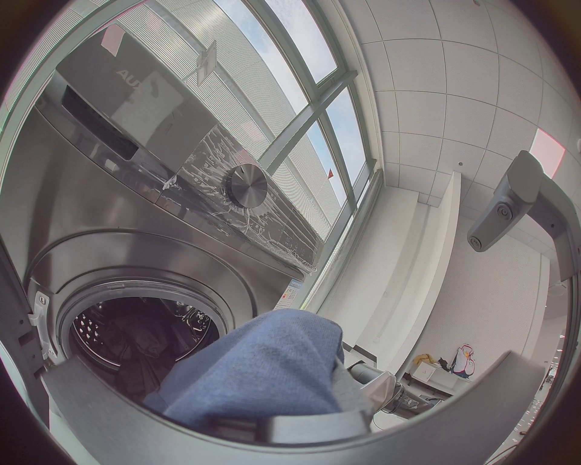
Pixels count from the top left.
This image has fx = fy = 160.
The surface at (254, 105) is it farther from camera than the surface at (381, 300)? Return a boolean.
False
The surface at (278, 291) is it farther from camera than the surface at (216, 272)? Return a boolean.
True
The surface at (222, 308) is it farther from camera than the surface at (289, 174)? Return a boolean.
False
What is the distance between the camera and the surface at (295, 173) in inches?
52.4
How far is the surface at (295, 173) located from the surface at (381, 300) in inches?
85.3
